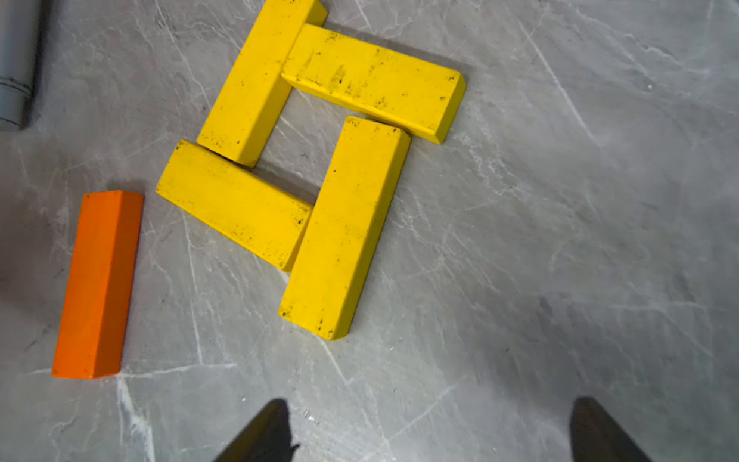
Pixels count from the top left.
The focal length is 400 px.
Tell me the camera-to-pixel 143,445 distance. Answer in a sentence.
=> Relative to the camera, pixel 143,445 sits at a depth of 22.6 cm.
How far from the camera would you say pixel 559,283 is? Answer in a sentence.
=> The range from the camera to pixel 559,283 is 15.5 cm.
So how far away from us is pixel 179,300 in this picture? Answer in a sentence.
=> The distance from the camera to pixel 179,300 is 23.2 cm.
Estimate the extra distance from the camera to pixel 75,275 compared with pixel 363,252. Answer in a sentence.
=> From the camera, pixel 75,275 is more distant than pixel 363,252 by 6.3 cm.
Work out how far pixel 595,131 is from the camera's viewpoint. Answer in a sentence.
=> Pixel 595,131 lies at roughly 15.6 cm from the camera.
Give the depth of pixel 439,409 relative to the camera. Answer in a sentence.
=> Relative to the camera, pixel 439,409 sits at a depth of 16.9 cm.
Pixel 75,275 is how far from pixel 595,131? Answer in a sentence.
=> Going straight from pixel 595,131 to pixel 75,275 covers 27.1 cm.
